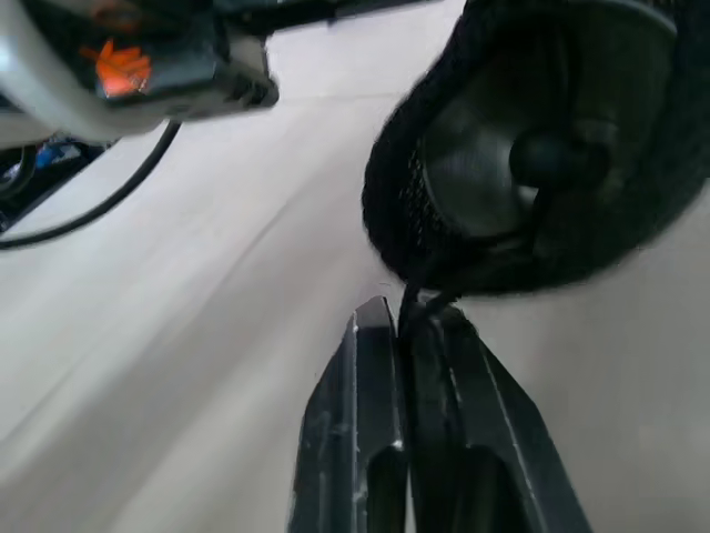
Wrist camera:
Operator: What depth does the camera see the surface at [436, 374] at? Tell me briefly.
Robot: 6.7 cm.
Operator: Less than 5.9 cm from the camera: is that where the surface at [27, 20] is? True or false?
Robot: False
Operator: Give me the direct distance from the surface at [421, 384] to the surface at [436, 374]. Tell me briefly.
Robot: I'd say 0.3 cm.
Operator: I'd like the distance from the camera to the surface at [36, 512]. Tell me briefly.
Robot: I'd estimate 18.9 cm.
